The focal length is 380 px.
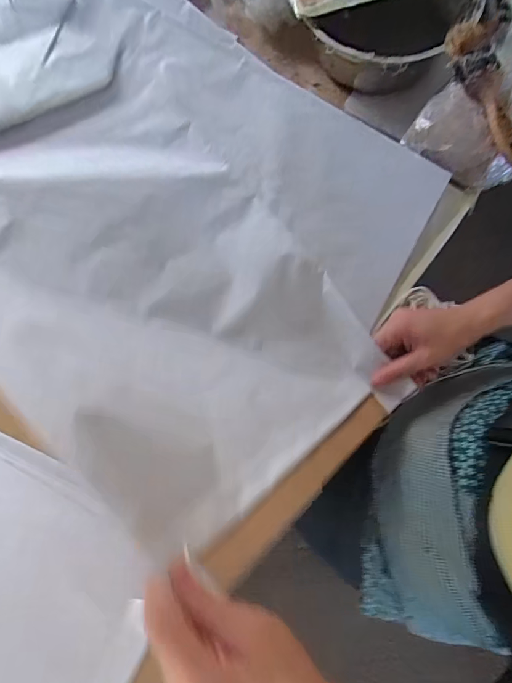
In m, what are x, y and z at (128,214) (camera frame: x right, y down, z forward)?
(-0.132, -0.125, 0.419)

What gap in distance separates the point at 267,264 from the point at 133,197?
0.16m

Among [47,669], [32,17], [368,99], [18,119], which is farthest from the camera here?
[368,99]

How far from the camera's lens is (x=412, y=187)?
0.53 m

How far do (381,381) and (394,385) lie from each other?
0.59 inches

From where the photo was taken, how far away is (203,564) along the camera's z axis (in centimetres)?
22.8

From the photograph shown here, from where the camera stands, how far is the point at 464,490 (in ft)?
1.12

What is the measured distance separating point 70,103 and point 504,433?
582 millimetres

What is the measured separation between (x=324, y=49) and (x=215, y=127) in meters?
0.18

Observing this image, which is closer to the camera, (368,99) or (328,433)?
(328,433)

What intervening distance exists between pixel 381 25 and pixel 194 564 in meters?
0.69

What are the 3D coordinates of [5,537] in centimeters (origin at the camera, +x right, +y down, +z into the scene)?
(-24.0, 19.0, 33.9)

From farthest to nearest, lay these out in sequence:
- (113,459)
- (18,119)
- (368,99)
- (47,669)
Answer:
1. (368,99)
2. (18,119)
3. (47,669)
4. (113,459)

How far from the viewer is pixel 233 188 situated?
49.0 centimetres

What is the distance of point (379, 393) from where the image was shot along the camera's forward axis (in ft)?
1.41

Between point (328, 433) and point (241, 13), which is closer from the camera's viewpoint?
point (328, 433)

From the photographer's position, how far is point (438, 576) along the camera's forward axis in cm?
35.6

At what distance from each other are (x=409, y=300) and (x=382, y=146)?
209 millimetres

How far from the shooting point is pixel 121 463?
24.1cm

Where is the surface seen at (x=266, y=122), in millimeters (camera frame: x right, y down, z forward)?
(13, -265, 524)

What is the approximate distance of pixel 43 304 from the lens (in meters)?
0.34

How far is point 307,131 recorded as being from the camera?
52.5cm

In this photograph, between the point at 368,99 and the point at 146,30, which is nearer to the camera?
the point at 146,30
